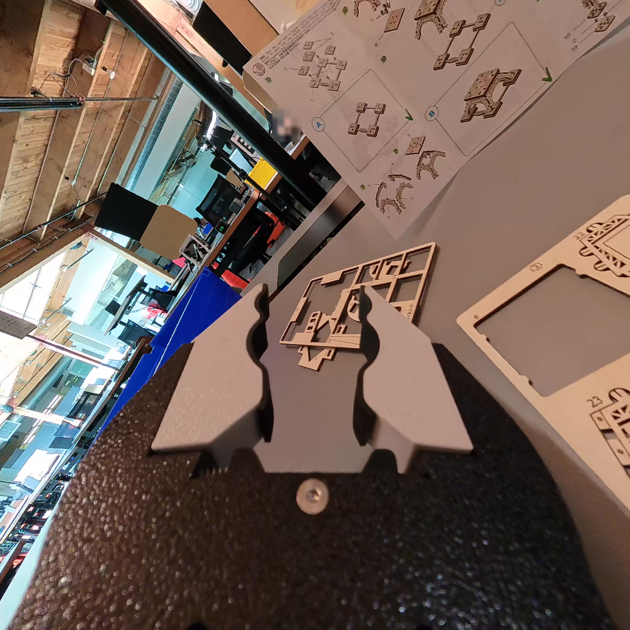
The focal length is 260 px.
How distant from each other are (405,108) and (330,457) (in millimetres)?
266

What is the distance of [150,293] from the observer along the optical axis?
4130mm

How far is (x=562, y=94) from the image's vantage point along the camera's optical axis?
0.182 meters

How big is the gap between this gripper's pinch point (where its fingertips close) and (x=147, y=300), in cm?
494.2

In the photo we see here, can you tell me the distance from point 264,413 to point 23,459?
6536 millimetres

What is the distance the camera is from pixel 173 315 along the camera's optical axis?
19.20 inches

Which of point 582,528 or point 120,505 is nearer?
point 120,505

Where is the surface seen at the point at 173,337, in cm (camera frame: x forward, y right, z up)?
(29.2, -15.6, -2.4)

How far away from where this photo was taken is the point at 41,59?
10.993 ft

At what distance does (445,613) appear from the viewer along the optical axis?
38mm

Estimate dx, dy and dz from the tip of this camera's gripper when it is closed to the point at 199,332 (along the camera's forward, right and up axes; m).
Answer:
(0.174, -0.143, -0.037)

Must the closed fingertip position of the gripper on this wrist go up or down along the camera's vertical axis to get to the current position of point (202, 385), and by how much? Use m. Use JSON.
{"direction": "down", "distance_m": 0.035}

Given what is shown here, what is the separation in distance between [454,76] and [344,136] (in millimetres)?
94

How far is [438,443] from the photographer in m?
0.063

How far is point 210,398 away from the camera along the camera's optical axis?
0.073 metres

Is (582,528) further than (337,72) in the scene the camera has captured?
No

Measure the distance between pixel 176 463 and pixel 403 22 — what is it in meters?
0.293

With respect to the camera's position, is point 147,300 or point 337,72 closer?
point 337,72

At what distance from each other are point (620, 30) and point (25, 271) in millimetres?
7157

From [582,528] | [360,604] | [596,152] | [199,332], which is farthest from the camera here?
[199,332]

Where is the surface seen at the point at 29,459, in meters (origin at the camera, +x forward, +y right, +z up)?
(4.043, -4.364, -2.206)

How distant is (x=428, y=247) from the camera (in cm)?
19.9

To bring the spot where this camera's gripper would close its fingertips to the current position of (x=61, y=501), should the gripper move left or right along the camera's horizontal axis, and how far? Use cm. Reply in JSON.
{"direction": "left", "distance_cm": 5.1}

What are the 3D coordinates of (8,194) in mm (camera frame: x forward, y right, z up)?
(4207, -4876, 1920)

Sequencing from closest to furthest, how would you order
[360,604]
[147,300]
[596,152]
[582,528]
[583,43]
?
1. [360,604]
2. [582,528]
3. [596,152]
4. [583,43]
5. [147,300]

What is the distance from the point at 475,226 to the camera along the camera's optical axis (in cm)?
18.0

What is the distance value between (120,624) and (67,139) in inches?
261.06
